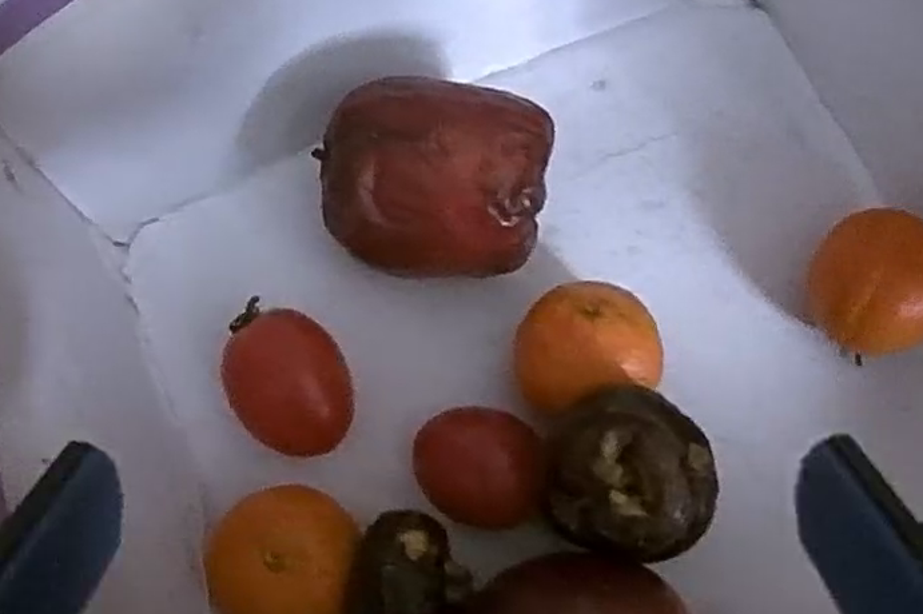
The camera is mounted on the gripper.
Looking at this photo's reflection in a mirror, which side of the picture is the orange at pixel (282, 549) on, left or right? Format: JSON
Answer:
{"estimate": "right"}
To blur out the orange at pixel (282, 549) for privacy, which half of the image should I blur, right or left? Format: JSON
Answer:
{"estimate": "left"}
